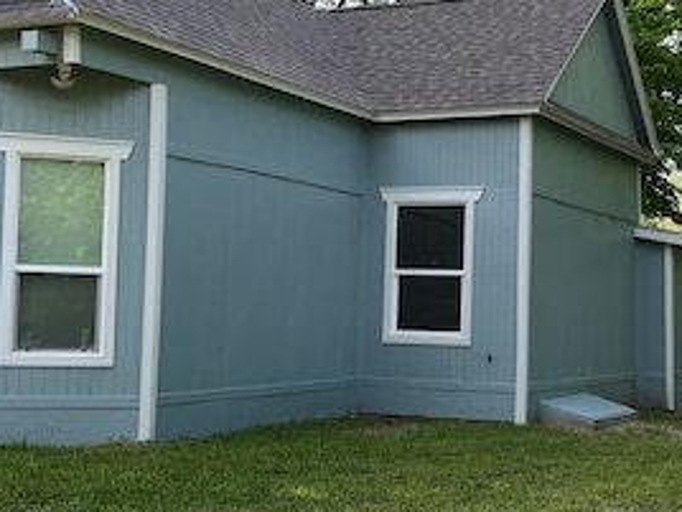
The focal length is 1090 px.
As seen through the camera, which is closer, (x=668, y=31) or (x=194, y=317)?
(x=194, y=317)

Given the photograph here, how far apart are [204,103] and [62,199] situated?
1584 mm

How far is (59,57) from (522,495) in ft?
15.7

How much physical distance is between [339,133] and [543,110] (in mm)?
2190

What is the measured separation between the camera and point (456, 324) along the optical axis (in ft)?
38.6

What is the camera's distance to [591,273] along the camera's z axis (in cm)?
1325

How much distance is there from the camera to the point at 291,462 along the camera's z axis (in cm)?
846

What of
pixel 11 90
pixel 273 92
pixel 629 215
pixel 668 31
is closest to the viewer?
pixel 11 90

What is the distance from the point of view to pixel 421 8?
15034 millimetres

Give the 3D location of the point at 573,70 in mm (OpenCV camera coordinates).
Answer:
(2790, -2225, 12877)

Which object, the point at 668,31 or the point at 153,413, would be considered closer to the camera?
the point at 153,413

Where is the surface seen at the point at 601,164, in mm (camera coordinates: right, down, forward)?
(3361, -1180, 13835)

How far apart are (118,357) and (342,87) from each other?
4.24 m

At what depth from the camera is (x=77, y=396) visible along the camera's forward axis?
9.15m

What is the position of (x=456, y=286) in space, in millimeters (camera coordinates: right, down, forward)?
(1263, 329, 11791)

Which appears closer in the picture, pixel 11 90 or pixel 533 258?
pixel 11 90

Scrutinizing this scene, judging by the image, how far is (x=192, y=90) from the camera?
9.80 m

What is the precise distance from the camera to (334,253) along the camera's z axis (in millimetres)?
11698

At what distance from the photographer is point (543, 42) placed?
12782 mm

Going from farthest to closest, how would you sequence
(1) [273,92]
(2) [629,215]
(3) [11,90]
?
1. (2) [629,215]
2. (1) [273,92]
3. (3) [11,90]

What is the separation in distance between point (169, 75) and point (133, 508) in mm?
4153

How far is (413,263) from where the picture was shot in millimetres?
12031

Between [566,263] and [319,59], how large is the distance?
12.1ft
